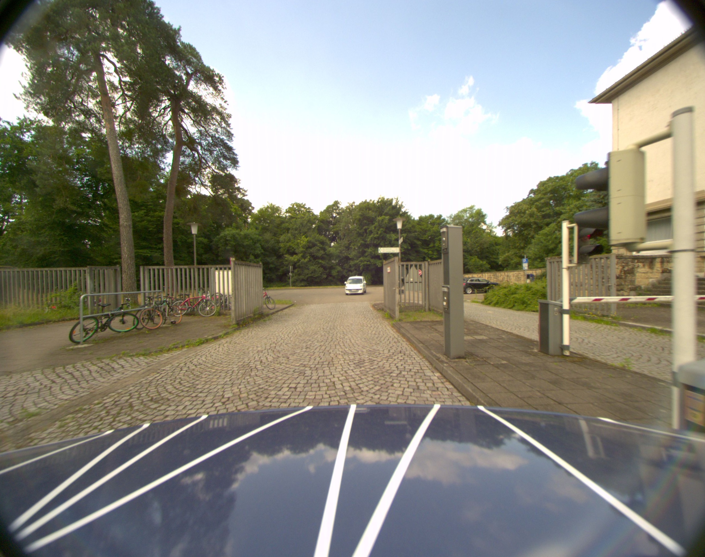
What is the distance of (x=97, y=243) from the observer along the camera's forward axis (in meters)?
30.7

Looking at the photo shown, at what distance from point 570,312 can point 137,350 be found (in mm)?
8725

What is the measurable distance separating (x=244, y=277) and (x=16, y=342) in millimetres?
5781

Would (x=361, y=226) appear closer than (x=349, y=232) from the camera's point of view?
Yes

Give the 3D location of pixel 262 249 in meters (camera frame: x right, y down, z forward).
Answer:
(-17.06, -5.96, 46.02)

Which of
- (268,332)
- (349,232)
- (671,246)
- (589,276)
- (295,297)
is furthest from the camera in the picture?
(349,232)

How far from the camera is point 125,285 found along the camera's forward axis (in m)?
12.5

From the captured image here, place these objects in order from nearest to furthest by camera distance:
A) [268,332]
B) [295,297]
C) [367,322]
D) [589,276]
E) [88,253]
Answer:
[268,332]
[367,322]
[589,276]
[295,297]
[88,253]

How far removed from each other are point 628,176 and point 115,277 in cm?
1486

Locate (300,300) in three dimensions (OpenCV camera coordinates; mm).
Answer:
(-4376, 1600, 20390)

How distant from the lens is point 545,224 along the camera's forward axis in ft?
141

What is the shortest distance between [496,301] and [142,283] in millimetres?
17450

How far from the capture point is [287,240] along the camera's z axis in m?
51.1

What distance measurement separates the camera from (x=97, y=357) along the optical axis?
17.3 ft

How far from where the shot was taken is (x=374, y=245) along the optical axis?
58.7 m

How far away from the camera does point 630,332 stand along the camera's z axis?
7.59 m

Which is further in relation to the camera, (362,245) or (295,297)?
(362,245)

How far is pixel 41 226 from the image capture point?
27.7 metres

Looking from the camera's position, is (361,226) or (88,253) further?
(361,226)

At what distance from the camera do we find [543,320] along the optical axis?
4167 millimetres

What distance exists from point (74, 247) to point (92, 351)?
35386 millimetres

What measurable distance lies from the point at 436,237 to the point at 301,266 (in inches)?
1222

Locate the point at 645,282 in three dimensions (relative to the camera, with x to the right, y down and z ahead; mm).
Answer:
(12862, 51, 10916)
